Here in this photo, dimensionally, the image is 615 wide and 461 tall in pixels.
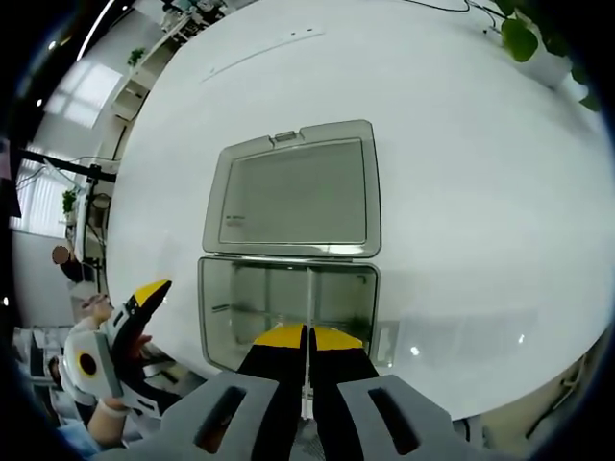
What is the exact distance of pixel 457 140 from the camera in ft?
0.481

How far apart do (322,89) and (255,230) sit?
7.36 inches

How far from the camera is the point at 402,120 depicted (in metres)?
0.168

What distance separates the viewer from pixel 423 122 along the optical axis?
160 millimetres

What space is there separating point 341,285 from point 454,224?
0.379ft

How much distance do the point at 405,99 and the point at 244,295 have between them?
0.917 feet

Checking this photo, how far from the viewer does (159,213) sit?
28.6 centimetres

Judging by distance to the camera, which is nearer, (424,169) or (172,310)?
(424,169)

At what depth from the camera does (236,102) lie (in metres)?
0.251

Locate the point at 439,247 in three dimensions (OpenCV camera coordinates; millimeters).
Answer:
(112, 10, 149)

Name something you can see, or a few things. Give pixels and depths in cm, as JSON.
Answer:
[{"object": "box", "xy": [232, 306], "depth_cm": 21.1}, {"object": "divider", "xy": [310, 292], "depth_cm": 18.0}]

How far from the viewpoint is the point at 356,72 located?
190 millimetres

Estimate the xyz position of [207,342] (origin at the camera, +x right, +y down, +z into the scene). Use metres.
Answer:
(-0.104, 0.109, 0.168)

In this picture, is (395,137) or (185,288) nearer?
(395,137)

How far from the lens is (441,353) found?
0.134m

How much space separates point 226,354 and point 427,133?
312 mm

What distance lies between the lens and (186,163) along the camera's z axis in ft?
0.892

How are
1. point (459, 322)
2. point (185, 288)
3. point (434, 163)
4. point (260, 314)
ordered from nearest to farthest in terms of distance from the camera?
point (459, 322) → point (434, 163) → point (260, 314) → point (185, 288)
